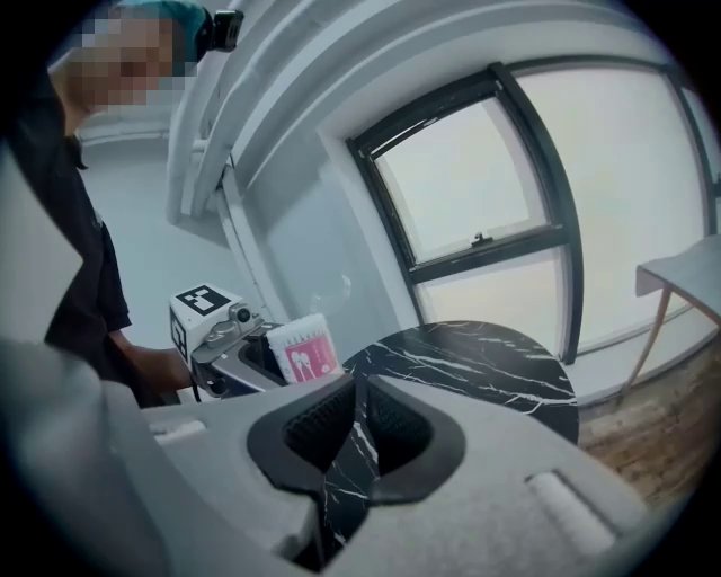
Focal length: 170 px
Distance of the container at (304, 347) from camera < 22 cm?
Yes.
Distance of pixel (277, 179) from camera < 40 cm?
No.
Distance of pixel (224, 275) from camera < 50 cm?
No.
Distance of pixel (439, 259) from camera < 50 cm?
No.
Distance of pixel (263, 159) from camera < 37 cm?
No.
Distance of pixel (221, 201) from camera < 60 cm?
No.
